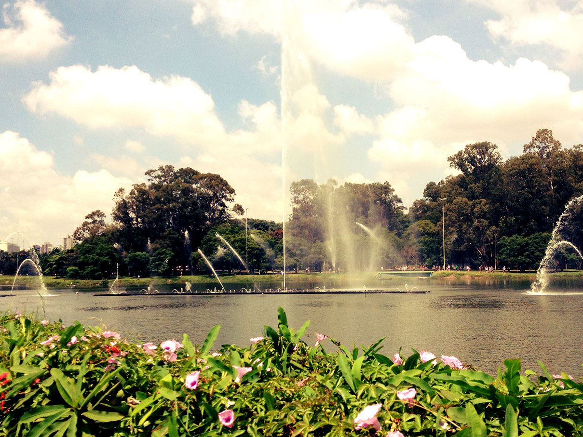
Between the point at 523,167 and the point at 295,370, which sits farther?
the point at 523,167

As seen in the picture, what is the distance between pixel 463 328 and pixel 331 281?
49426mm

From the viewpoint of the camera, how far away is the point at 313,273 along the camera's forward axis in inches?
3110

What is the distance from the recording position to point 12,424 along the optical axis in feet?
8.12

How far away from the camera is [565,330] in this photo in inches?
689

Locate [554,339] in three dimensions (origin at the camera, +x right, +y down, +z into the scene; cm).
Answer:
(837, 385, 1562)

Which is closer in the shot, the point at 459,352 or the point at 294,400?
the point at 294,400

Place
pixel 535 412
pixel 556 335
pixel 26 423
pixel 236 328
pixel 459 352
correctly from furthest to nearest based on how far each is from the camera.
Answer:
pixel 236 328
pixel 556 335
pixel 459 352
pixel 26 423
pixel 535 412

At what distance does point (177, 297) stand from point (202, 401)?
135 feet

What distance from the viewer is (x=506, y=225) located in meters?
74.8

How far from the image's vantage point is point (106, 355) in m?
2.64

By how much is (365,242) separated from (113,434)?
75.2 m

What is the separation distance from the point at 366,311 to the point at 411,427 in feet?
81.1

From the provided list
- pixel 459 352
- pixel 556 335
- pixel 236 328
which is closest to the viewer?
pixel 459 352

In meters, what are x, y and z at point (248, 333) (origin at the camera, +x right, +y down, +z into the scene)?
(-1.57, 4.26, 18.71)

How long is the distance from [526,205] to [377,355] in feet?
257

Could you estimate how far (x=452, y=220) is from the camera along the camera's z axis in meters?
78.0

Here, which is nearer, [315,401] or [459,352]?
[315,401]

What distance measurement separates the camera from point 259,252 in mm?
77728

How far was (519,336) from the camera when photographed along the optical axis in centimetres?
1638

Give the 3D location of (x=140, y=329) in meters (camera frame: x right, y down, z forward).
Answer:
(-6.15, 4.55, 20.89)

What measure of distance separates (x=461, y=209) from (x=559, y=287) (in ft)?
116

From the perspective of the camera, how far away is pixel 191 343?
9.66ft
